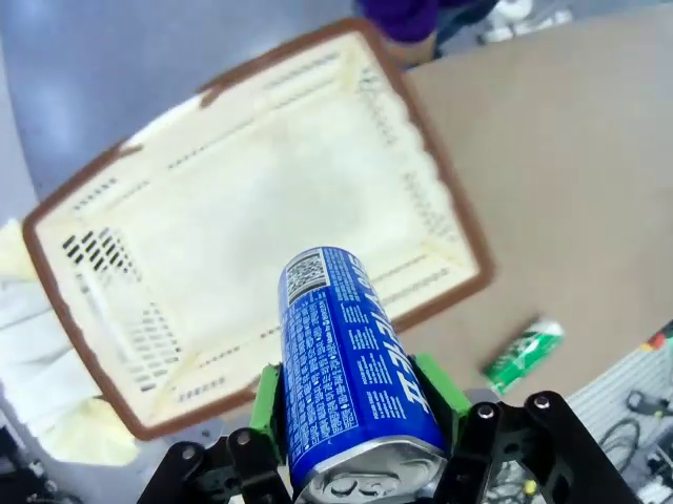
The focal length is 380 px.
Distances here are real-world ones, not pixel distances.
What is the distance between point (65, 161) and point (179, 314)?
3.815 feet

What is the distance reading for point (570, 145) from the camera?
0.51m

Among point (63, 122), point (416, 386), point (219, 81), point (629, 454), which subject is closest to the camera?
point (416, 386)

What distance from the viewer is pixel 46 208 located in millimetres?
286

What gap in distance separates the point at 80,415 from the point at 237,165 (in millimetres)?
574

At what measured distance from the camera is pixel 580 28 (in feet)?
1.59

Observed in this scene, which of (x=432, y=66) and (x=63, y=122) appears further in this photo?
(x=63, y=122)

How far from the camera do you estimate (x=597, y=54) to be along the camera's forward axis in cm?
49.5

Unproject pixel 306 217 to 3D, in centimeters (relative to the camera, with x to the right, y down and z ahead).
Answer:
(-3.1, -5.5, 48.7)

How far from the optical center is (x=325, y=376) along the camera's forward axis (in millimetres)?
120

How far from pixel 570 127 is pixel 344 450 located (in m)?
0.62

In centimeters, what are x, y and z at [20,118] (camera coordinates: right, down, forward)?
(-129.6, -59.6, 113.2)

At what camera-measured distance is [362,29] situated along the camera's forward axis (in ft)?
0.91

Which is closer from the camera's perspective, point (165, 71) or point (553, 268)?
point (553, 268)

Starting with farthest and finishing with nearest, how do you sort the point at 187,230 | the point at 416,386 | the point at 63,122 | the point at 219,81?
the point at 63,122, the point at 187,230, the point at 219,81, the point at 416,386

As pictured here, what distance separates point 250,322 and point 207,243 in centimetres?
12.1

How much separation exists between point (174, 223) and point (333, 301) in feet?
1.26

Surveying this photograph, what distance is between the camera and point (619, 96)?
509 millimetres

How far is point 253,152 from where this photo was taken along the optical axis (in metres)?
0.47

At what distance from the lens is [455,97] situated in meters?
0.49

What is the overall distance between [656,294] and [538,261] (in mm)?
353

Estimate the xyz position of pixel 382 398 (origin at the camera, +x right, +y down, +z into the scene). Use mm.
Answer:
(15, 41, 108)

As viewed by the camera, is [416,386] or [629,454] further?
[629,454]
